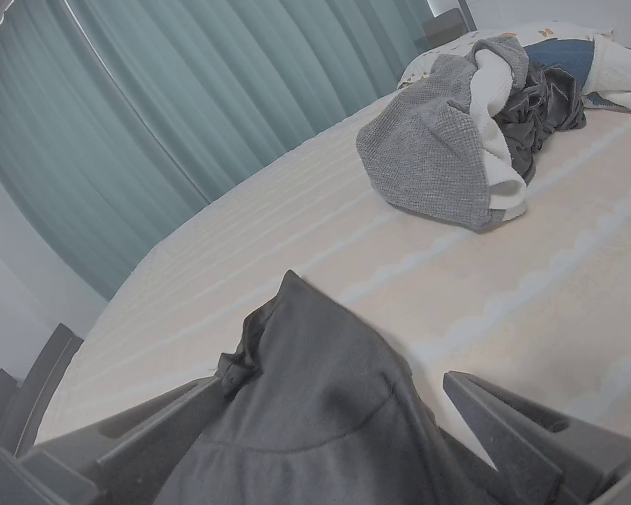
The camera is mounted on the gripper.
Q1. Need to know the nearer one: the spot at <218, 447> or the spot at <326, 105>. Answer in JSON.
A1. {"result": "spot at <218, 447>"}

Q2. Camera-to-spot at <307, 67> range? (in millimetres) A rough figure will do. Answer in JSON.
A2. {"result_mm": 1108}

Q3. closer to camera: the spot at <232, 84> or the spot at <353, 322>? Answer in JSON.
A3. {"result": "spot at <353, 322>"}

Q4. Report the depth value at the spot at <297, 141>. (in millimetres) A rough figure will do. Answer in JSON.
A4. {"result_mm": 1335}

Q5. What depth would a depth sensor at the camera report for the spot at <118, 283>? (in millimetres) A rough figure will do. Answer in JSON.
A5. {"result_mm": 1852}

